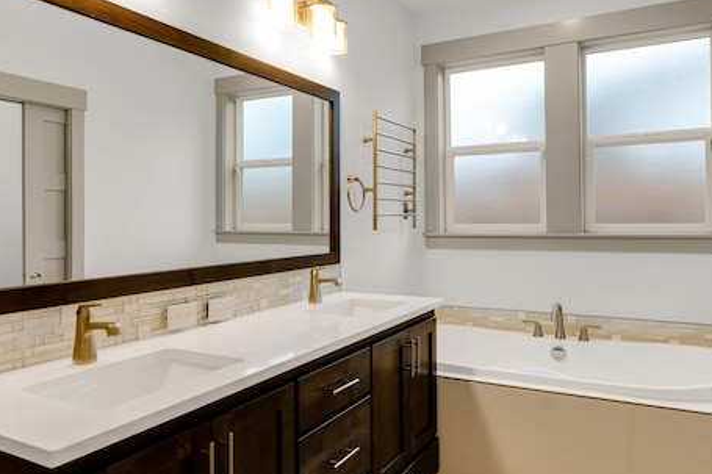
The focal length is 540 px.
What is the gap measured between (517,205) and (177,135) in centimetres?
227

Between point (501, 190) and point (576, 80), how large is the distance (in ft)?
2.61

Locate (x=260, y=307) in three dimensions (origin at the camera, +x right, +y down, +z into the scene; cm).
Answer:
(-39, 29, 223)

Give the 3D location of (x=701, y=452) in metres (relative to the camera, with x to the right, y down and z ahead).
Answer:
(1.34, 0.84, 2.09)

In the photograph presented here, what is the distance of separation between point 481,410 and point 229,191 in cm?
149

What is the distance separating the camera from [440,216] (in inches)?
144

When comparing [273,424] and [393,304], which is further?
[393,304]

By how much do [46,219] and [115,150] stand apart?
298 mm

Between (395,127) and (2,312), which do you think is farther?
(395,127)

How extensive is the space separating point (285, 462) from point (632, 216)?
8.33ft

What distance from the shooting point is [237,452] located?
1.32m

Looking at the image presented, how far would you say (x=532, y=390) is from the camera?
2.39m

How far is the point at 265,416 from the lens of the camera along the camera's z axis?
4.62ft

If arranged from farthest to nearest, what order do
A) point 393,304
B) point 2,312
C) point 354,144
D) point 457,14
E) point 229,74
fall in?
point 457,14 → point 354,144 → point 393,304 → point 229,74 → point 2,312

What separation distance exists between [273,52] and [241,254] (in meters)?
0.88

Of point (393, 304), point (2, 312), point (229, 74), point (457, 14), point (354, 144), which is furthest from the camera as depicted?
point (457, 14)

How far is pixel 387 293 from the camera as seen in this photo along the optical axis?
3209mm

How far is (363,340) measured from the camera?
1.88 metres

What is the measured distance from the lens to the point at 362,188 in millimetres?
2926

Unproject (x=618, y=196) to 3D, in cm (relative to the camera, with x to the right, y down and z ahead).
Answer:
(156, -24, 314)

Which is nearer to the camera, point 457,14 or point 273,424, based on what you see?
point 273,424

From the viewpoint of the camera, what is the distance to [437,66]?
359 cm

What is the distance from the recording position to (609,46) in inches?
123
